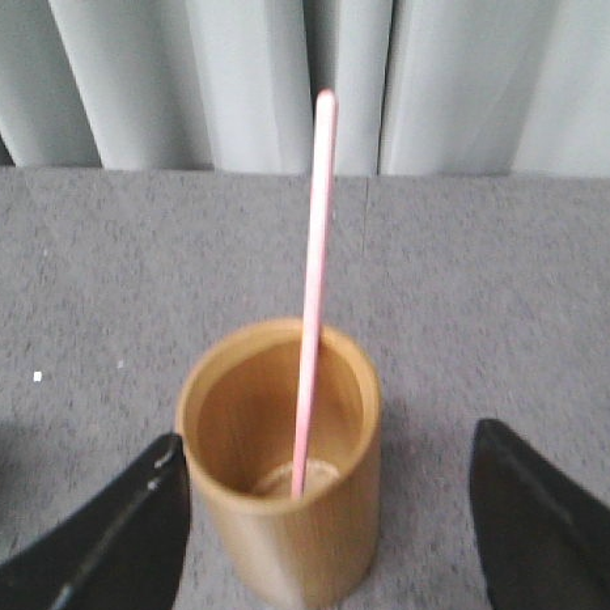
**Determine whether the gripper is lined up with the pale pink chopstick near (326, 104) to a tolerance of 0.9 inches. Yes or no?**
No

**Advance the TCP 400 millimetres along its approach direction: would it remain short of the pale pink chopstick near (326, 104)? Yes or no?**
No

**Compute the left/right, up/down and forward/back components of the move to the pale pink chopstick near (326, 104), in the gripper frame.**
Left: 0.1 inches, up: 2.1 inches, forward: 6.2 inches

